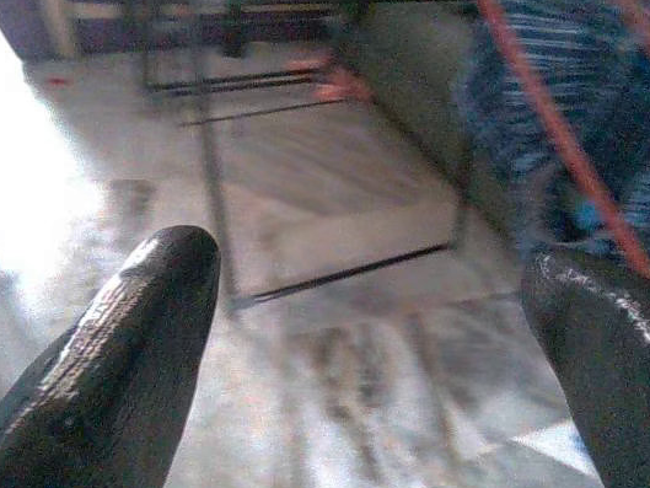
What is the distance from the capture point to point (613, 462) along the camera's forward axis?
0.239 feet

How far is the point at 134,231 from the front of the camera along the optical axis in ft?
3.559

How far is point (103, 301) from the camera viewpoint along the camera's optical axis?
0.226 ft

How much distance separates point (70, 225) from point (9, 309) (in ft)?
0.714

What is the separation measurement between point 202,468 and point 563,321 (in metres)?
0.821

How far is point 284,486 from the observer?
0.798 m

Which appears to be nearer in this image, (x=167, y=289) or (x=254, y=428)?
(x=167, y=289)

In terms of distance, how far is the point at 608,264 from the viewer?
81mm

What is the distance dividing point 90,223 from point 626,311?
45.29 inches

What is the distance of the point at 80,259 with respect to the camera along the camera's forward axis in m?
1.017

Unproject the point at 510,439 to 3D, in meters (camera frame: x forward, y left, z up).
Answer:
(0.901, -0.336, -0.353)

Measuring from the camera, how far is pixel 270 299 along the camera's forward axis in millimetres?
999

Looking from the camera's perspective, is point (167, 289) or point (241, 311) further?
point (241, 311)

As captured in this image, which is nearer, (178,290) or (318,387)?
(178,290)

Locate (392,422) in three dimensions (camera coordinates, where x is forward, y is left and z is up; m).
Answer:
(0.889, -0.120, -0.314)

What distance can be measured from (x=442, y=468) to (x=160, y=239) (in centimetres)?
88.1

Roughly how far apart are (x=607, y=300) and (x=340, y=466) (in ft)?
2.739

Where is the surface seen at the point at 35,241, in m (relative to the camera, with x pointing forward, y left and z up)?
(1.029, 0.585, 0.005)

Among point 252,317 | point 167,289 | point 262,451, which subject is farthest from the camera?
point 252,317

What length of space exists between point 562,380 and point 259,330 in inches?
35.80

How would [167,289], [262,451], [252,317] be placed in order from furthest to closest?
1. [252,317]
2. [262,451]
3. [167,289]

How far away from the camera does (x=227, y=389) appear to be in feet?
2.911

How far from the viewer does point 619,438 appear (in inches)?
2.78
